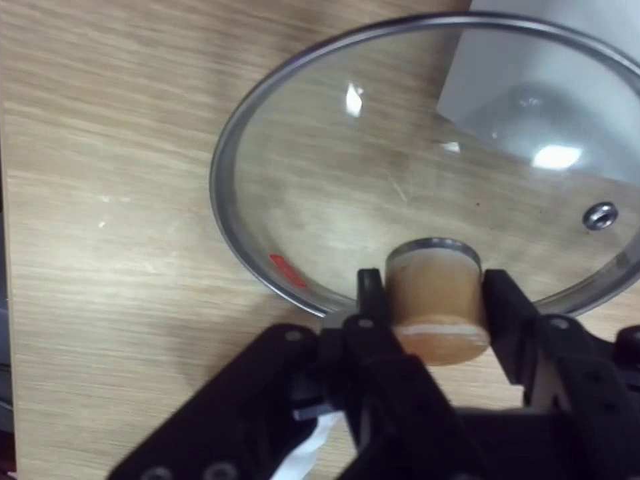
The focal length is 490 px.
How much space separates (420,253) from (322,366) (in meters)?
0.060

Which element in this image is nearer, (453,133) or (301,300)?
(453,133)

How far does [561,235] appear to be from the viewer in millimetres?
221

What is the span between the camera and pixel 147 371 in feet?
0.923

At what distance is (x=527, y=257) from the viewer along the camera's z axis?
0.230 meters

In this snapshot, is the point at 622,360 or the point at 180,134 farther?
the point at 180,134

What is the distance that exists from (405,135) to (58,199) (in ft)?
0.531

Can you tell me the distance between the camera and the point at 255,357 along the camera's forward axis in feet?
0.365

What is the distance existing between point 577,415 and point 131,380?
25.5 cm

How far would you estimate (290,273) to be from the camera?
25.4 centimetres

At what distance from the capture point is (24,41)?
0.663 feet

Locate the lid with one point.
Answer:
(449,163)

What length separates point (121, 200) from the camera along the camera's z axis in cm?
23.4

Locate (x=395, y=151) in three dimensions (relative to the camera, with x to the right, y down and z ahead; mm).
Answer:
(34, -41, 221)

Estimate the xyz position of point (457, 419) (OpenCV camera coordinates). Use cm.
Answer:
(2.4, 3.1, 8.3)

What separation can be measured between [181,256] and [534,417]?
0.633 ft

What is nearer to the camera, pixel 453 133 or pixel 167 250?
pixel 453 133

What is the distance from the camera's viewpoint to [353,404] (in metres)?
0.119
